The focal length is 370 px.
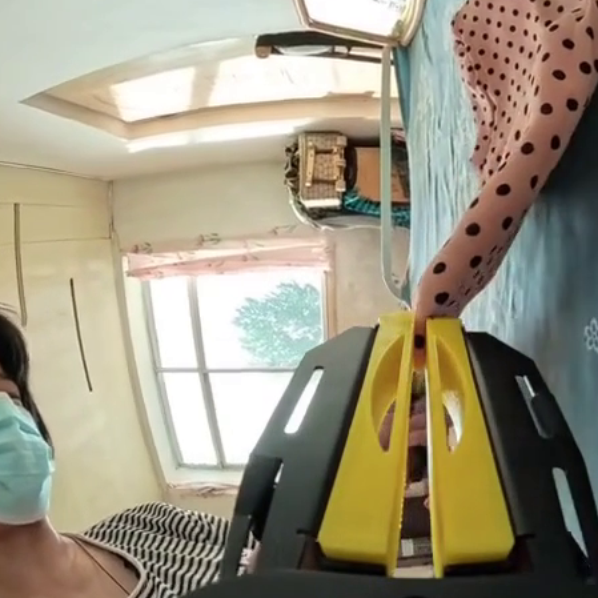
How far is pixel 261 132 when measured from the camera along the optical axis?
2824 mm

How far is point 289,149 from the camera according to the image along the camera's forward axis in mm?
2975

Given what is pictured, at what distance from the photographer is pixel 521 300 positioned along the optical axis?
37.5cm

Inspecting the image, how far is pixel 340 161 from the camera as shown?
107.85 inches

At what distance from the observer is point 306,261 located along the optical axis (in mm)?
3754

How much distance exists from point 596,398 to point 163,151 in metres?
3.568

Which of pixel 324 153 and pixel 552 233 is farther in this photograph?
pixel 324 153

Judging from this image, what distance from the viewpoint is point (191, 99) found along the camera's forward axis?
2.323 meters

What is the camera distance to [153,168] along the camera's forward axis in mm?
3715

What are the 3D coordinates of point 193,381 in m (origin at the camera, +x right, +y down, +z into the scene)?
(-1.339, 0.982, 4.611)

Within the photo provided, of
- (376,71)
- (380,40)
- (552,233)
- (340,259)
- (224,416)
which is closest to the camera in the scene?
(552,233)

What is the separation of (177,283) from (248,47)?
3.090 metres

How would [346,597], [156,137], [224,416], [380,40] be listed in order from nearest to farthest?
[346,597] < [380,40] < [156,137] < [224,416]

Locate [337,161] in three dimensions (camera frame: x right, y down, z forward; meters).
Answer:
(0.251, -1.034, 2.744)

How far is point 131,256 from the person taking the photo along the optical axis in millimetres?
4139

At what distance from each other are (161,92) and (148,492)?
176.71 inches

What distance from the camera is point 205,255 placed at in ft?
12.976

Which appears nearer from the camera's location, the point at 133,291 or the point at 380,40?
the point at 380,40

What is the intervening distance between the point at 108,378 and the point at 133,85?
3223 mm

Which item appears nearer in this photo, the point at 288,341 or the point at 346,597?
the point at 346,597

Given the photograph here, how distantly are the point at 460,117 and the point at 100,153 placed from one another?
3.285 m

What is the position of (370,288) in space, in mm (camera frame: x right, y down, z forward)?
(713, -113, 3723)

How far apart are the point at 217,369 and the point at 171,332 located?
0.718 m
